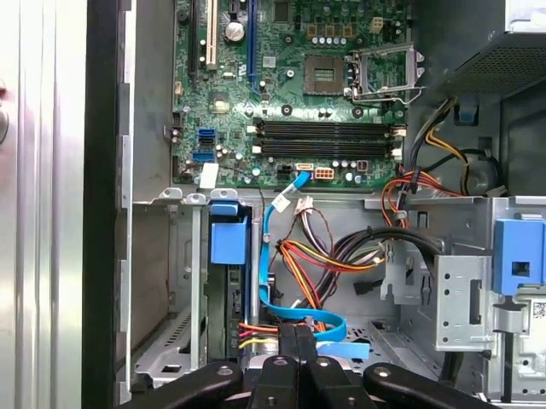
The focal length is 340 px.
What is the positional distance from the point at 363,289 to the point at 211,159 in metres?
0.215

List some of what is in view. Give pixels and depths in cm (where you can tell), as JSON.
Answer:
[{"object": "flat blue cable", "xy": [294, 311]}, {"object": "disk", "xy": [229, 256], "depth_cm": 21.5}]

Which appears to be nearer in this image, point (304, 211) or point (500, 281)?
point (500, 281)

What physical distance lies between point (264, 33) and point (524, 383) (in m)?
0.370

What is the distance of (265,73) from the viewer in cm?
35.4

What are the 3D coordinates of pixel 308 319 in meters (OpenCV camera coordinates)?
(0.026, 0.081, 0.248)

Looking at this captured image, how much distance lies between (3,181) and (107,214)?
266 millimetres

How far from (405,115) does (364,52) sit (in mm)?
79

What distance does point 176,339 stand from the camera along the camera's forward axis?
27.3 cm

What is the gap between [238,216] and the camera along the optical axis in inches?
8.82

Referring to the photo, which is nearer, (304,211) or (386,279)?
(386,279)

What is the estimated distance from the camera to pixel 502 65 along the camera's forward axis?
0.260 meters

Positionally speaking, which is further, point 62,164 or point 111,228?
point 62,164

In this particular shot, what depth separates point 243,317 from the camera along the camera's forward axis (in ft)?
0.735

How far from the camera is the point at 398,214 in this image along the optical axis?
0.325 metres

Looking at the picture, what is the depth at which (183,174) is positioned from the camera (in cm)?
34.6

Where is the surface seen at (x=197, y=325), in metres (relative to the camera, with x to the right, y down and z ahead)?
(-0.049, 0.076, 0.219)

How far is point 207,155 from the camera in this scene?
0.352 meters
